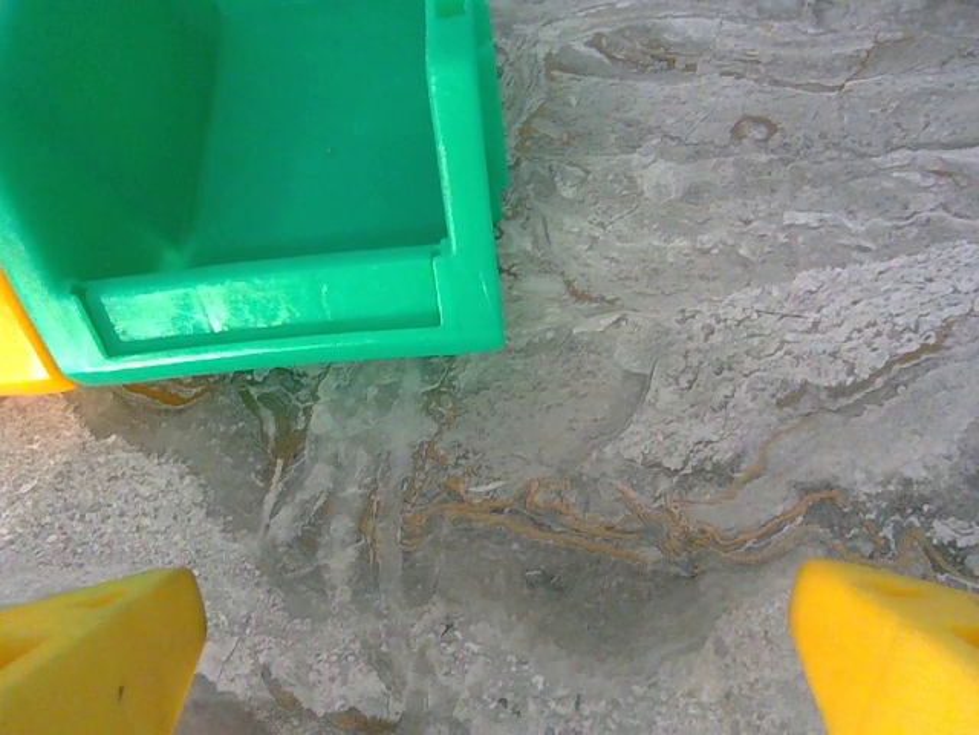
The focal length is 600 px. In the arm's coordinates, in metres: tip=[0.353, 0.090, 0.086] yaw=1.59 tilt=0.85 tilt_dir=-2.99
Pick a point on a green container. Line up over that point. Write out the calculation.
Green container: at (247, 184)
Going straight down, the gripper lands at: (537, 603)
Error right in the image ≈ -0.098 m
Error up in the image ≈ 0.141 m
Image right, in the arm's axes = (cos(yaw), sin(yaw)) = (cos(1.59), sin(1.59)) = (-0.019, 1.000)
Image up, in the arm's axes = (-sin(yaw), cos(yaw)) = (-1.000, -0.019)
Move = error right × image right + error up × image up = -0.098 × (-0.019, 1.000) + 0.141 × (-1.000, -0.019) = (-0.139, -0.101) m
Target = tip + move = (0.353, 0.090) + (-0.139, -0.101) = (0.214, -0.011) m
Length of the move = √((-0.139)² + (-0.101)²) = 0.172 m
Lined up before the move (within 0.02 m)? 0.172 ≥ 0.02, so no
